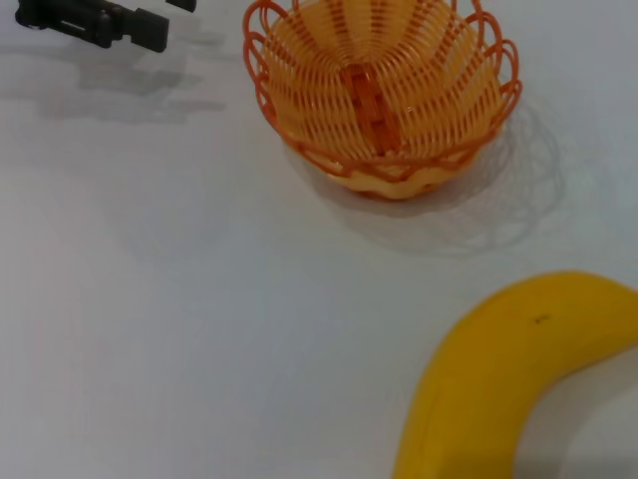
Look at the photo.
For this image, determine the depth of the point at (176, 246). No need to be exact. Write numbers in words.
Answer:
twenty-eight centimetres
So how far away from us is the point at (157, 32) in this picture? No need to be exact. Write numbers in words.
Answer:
thirty-one centimetres
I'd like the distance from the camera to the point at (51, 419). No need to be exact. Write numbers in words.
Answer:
twenty-three centimetres
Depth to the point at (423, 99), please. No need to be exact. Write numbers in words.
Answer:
thirty-two centimetres
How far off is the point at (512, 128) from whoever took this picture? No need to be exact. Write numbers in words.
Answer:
thirty-two centimetres
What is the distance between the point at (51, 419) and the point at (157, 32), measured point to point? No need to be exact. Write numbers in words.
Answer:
nineteen centimetres
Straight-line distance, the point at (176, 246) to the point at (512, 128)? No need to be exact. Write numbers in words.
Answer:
eighteen centimetres
